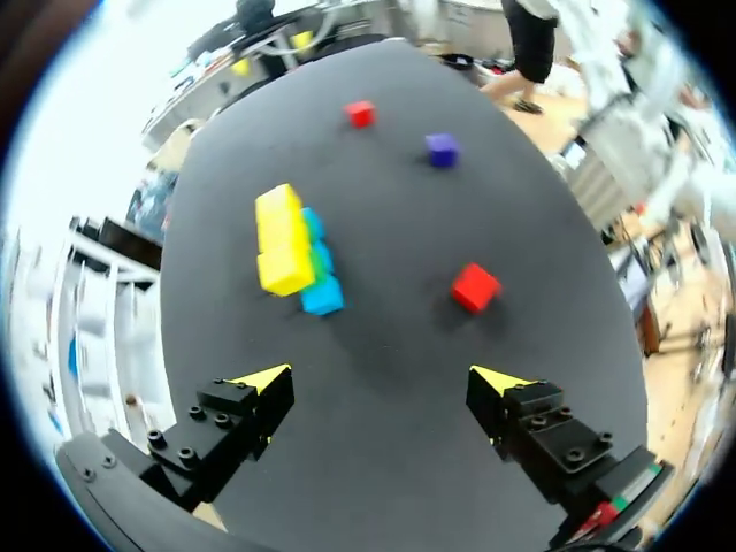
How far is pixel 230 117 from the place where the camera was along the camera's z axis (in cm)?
44.9

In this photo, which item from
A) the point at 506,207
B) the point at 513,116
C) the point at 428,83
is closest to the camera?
the point at 506,207

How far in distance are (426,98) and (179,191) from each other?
563 millimetres

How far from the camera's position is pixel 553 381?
184mm

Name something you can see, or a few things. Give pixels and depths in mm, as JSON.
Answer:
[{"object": "yellow cubes", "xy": [277, 240], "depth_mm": 179}]

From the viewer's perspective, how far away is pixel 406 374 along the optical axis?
218mm

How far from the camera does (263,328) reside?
0.847ft

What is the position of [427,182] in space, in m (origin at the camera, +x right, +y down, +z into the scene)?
(0.058, -0.119, 0.270)

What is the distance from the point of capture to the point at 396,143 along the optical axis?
29.7cm

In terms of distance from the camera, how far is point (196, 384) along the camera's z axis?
0.256 m

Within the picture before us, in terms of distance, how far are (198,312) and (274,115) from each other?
41.2 cm

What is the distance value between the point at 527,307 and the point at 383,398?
0.556 ft

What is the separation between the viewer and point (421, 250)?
0.248 metres

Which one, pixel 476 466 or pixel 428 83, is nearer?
pixel 476 466

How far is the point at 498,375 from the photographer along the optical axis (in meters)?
0.089

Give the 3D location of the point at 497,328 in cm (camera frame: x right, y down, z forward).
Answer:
(11.5, 4.6, 21.3)

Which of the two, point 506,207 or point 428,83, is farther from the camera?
point 428,83

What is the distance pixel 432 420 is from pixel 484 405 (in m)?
0.142
